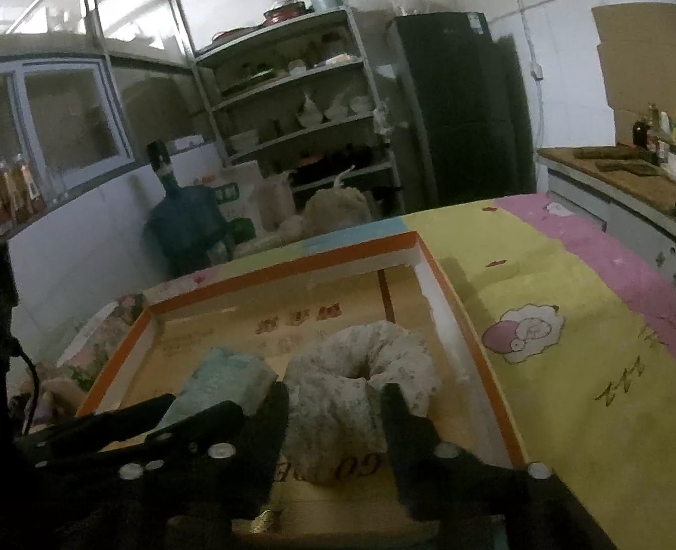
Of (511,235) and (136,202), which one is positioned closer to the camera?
(511,235)

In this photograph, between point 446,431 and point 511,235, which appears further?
point 511,235

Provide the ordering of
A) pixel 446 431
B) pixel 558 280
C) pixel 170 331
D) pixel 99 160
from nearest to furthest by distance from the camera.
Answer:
pixel 446 431, pixel 558 280, pixel 170 331, pixel 99 160

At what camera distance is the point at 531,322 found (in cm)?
18.1

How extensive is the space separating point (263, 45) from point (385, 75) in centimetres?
85.2

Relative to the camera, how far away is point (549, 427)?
115mm

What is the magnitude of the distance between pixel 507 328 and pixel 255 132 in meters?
1.975

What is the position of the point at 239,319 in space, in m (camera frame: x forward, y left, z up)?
(0.282, 0.093, -0.041)

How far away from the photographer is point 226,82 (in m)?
1.825

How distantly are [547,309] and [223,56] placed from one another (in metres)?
2.234

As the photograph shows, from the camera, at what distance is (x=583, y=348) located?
146mm

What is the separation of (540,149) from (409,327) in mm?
1029

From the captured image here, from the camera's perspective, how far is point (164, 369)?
0.248m

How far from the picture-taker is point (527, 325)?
0.179 metres

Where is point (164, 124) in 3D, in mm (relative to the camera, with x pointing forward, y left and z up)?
(1356, 922, 837)

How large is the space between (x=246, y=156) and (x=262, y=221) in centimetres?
75.0

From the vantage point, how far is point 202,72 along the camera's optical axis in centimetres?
162.1

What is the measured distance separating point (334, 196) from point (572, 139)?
1343mm

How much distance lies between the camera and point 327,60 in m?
1.676

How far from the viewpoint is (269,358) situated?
22.3cm

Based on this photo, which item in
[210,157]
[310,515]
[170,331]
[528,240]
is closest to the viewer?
[310,515]

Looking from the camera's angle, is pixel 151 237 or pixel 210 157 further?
pixel 210 157

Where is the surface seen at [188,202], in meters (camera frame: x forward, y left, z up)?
(0.950, 0.499, 0.254)
